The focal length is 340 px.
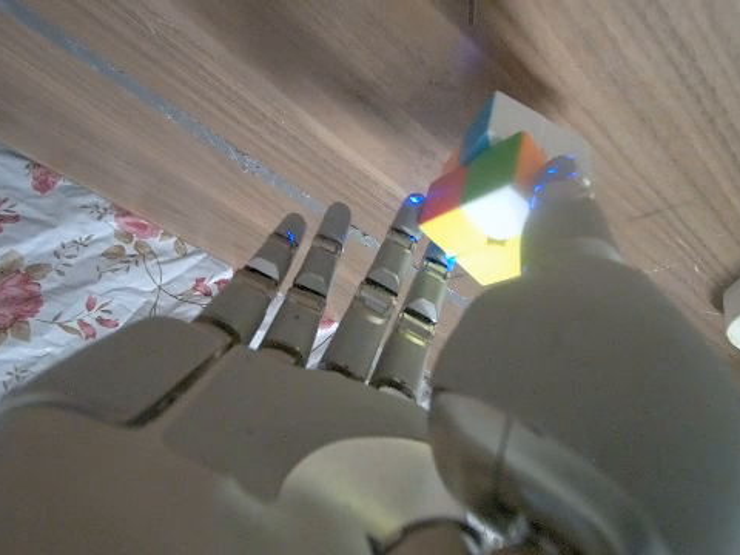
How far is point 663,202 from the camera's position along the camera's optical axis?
0.199m

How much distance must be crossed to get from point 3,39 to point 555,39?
1.194 feet

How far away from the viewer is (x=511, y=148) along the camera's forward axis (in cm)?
12.1

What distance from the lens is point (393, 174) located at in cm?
24.6

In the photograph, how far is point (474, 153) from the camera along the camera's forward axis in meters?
0.136

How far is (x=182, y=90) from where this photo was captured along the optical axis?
24.0cm

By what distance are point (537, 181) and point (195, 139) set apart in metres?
0.268

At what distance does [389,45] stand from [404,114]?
37 mm

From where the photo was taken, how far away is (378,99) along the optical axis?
0.655 feet

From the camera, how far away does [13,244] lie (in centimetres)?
39.5

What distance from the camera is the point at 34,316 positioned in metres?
0.392

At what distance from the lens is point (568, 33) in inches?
5.75

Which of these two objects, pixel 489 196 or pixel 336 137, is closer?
pixel 489 196

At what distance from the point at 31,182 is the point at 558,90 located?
22.01 inches

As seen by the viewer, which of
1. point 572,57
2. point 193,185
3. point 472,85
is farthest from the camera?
point 193,185

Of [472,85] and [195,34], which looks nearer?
[472,85]

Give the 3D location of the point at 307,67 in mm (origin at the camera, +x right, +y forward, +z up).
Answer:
(-35, 196, 108)

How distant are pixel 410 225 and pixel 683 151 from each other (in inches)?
5.64

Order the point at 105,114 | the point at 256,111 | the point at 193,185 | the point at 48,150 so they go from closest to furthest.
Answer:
the point at 256,111 < the point at 105,114 < the point at 193,185 < the point at 48,150

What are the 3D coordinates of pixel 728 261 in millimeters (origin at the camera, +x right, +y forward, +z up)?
(225, 219, 9)

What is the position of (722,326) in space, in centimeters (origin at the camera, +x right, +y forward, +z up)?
(27.7, 27.3, -3.6)

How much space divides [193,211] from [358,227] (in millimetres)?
210

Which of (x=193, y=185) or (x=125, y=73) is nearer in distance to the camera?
(x=125, y=73)
